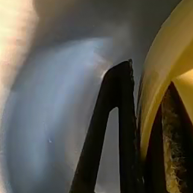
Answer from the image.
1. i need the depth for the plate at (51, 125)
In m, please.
0.181 m
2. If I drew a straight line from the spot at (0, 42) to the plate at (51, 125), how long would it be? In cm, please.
4.6 cm
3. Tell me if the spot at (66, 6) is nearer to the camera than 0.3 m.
yes
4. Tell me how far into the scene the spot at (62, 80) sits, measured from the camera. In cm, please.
16.8 cm
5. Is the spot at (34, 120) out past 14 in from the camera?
no
